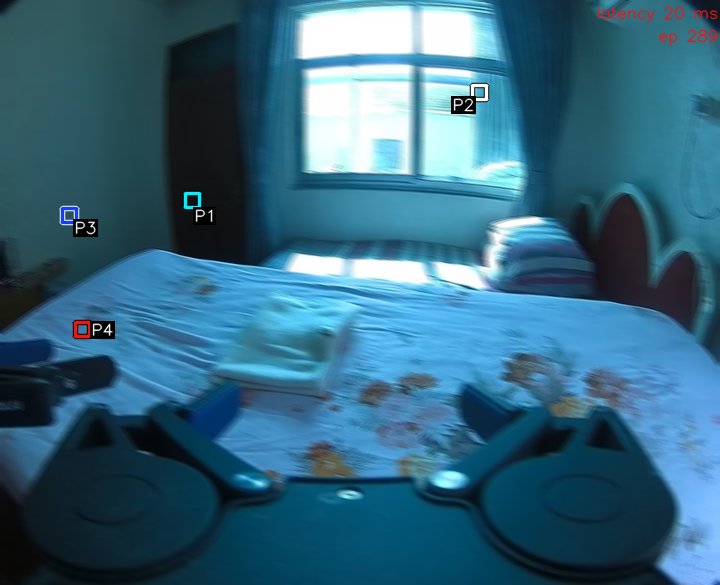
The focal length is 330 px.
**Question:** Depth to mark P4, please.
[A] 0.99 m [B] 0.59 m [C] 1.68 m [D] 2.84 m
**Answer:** B

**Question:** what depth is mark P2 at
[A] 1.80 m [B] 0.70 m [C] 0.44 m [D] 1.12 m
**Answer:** A

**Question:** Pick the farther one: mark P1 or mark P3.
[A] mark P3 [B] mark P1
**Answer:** B

